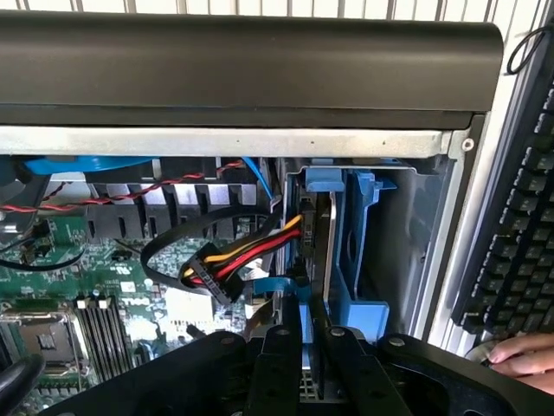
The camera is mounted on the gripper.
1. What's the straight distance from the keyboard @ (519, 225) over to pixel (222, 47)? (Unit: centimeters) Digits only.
31.1
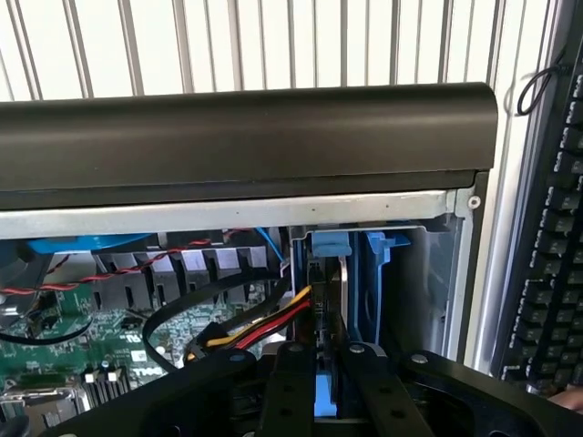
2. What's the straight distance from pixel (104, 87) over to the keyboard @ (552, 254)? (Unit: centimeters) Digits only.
39.3
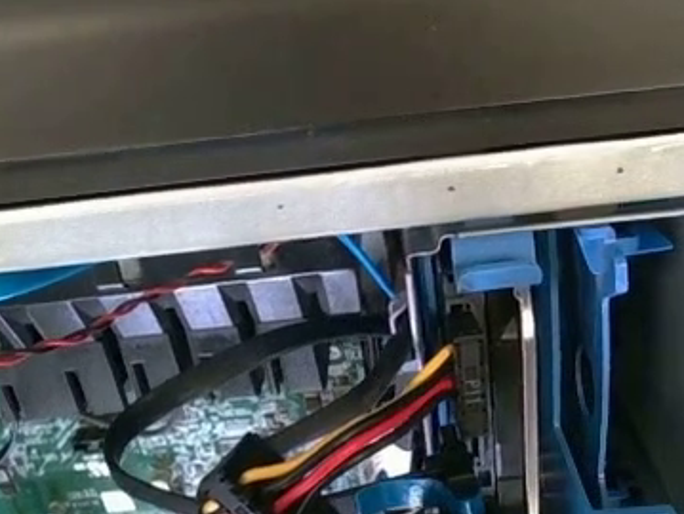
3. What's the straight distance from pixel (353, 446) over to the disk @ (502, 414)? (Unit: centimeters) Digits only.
4.8
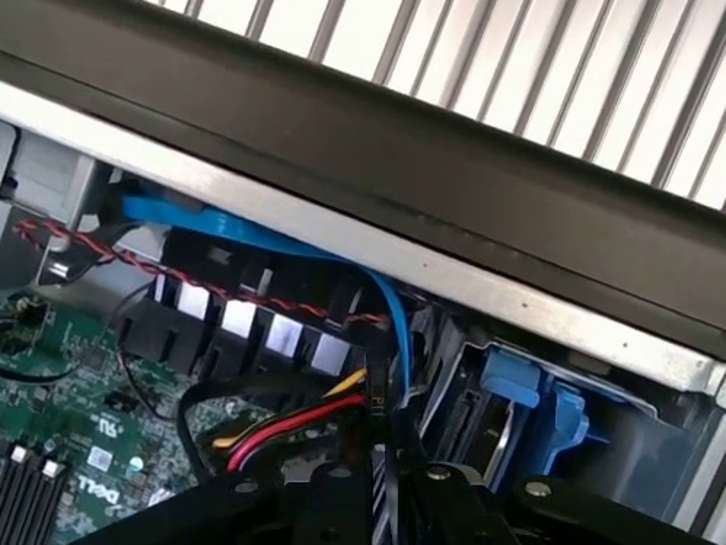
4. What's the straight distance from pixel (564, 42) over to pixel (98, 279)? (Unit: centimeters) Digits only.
29.9
